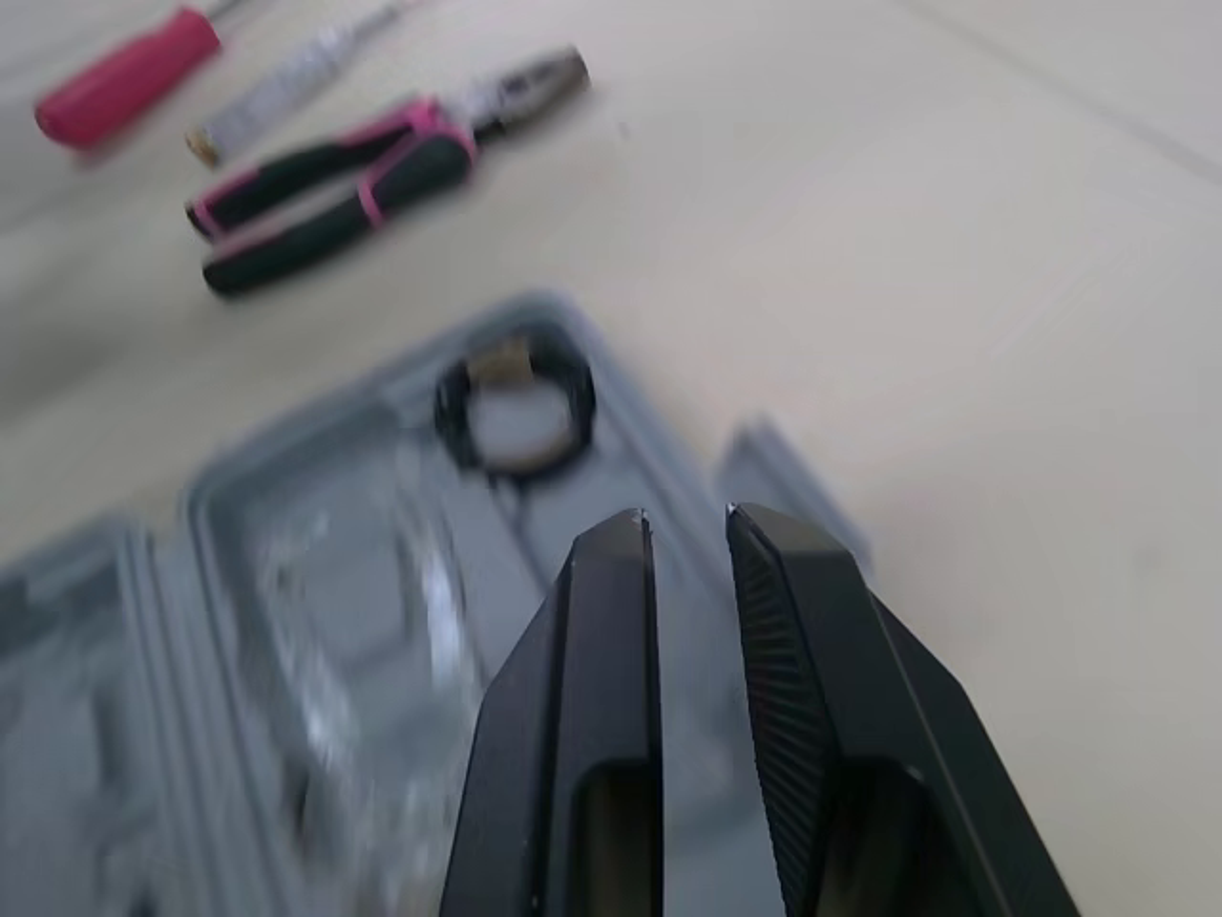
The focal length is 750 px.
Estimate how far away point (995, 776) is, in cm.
6.0
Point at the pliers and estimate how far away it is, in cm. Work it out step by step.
Pixel: (413, 153)
Opposite edges: (219, 244), (586, 84)
Size in pixels = √((586 - 219)² + (244 - 84)²) = 400 px
Actual size ≈ 15.7 cm
Depth = focal length · actual size / size in pixels = 750 · 15.7 / 400 = 29.4 cm
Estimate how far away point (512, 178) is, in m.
0.29
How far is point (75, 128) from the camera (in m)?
0.32
